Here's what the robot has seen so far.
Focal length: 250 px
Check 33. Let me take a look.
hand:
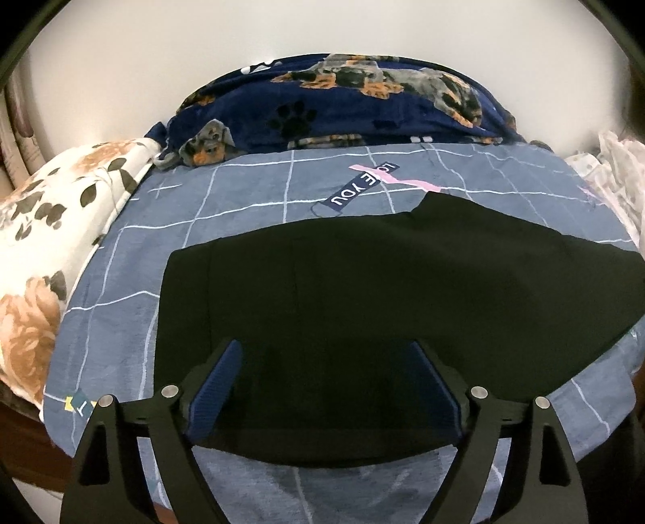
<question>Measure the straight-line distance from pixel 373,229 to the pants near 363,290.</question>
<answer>~0.056 m.</answer>
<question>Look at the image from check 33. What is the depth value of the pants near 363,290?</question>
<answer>~0.171 m.</answer>
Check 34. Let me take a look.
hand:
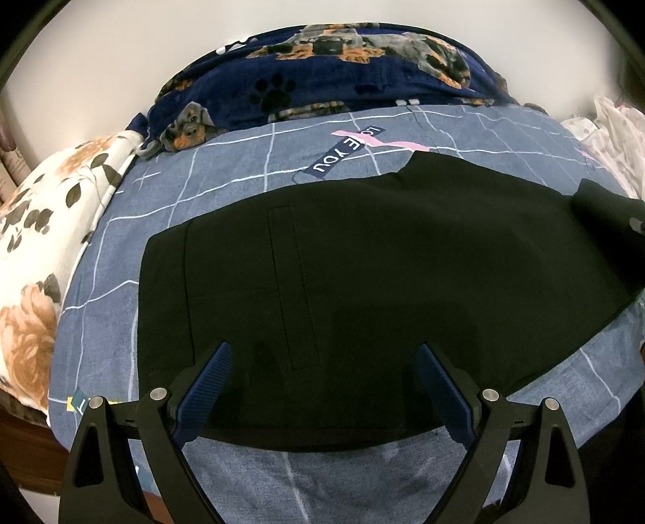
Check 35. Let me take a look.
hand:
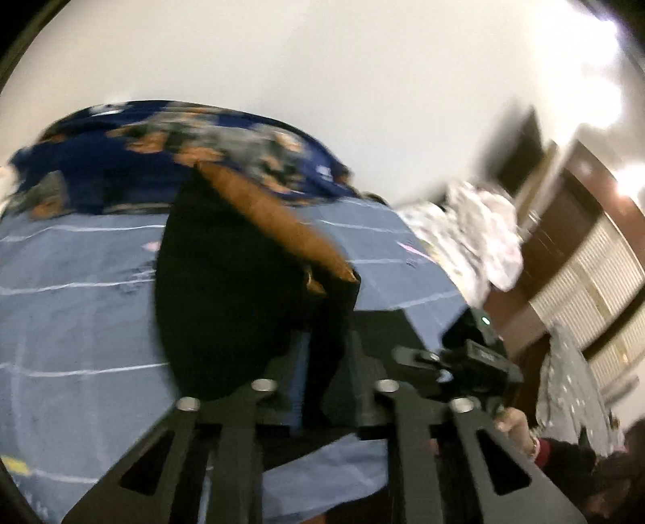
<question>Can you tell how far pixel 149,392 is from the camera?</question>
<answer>~0.193 m.</answer>
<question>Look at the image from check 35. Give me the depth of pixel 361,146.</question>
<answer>~0.728 m.</answer>
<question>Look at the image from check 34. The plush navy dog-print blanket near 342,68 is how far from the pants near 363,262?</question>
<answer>~0.347 m.</answer>
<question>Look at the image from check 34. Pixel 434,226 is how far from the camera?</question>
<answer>~0.165 m.</answer>
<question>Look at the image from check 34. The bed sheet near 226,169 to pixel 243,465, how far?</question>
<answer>~0.315 m.</answer>
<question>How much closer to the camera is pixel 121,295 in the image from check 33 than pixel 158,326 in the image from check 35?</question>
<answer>0.040 m.</answer>
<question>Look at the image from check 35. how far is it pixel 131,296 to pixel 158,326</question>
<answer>~0.061 m.</answer>
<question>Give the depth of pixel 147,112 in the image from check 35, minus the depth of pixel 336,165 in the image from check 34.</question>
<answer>0.061 m.</answer>
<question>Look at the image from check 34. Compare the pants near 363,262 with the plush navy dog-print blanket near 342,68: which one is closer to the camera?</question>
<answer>The pants.</answer>
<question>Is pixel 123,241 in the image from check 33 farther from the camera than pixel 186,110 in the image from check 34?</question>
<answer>No.</answer>
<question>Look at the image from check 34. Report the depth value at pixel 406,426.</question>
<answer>~0.113 m.</answer>
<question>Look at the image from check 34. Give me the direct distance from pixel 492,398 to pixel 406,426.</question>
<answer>~0.066 m.</answer>
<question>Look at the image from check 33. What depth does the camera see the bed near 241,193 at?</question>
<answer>~0.308 m.</answer>
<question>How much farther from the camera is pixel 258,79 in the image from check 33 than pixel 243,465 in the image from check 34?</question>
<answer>0.245 m.</answer>
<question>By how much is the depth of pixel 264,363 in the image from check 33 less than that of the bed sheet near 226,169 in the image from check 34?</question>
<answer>0.140 m.</answer>
